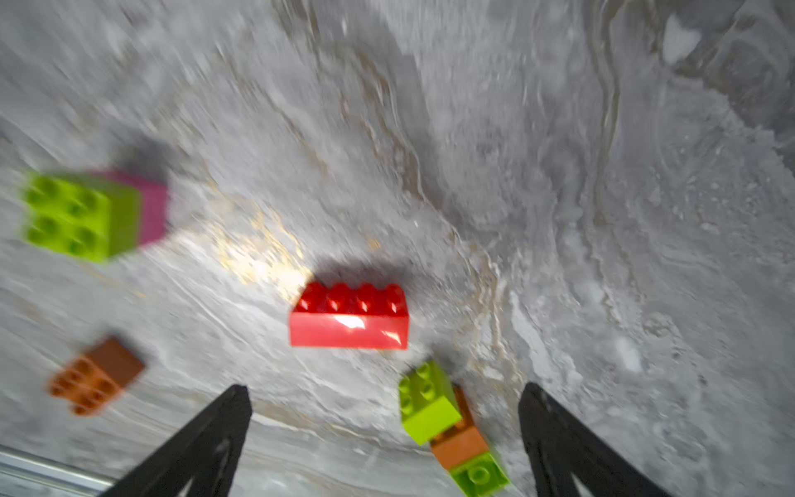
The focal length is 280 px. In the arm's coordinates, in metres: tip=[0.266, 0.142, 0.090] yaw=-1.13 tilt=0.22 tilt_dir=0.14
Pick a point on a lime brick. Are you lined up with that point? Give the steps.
Lime brick: pixel (429, 406)
Going straight down, the gripper lands at: (380, 317)
Offset right in the image ≈ 0.029 m
Offset up in the image ≈ -0.056 m
Image right, in the arm's axes = (cos(yaw), sin(yaw)) = (cos(-1.13), sin(-1.13)) = (0.427, -0.904)
Image up, in the arm's axes = (-sin(yaw), cos(yaw)) = (0.904, 0.427)
Move = offset right × image right + offset up × image up = 0.029 × (0.427, -0.904) + (-0.056) × (0.904, 0.427) = (-0.038, -0.050) m
New position = tip + move = (0.266, 0.142) + (-0.038, -0.050) = (0.228, 0.092) m
Distance to move = √((-0.038)² + (-0.050)²) = 0.063 m
Lined up (within 0.02 m)? 0.063 ≥ 0.02, so no
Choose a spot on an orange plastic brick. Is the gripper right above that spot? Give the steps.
Orange plastic brick: pixel (100, 373)
Going straight down, the gripper lands at: (380, 317)
Offset right in the image ≈ -0.173 m
Offset up in the image ≈ -0.044 m
Image right, in the arm's axes = (cos(yaw), sin(yaw)) = (cos(-1.13), sin(-1.13)) = (0.427, -0.904)
Image up, in the arm's axes = (-sin(yaw), cos(yaw)) = (0.904, 0.427)
Move = offset right × image right + offset up × image up = -0.173 × (0.427, -0.904) + (-0.044) × (0.904, 0.427) = (-0.114, 0.138) m
New position = tip + move = (0.266, 0.142) + (-0.114, 0.138) = (0.152, 0.280) m
Distance to move = √((-0.114)² + 0.138²) = 0.179 m
Lined up (within 0.02 m)? 0.179 ≥ 0.02, so no
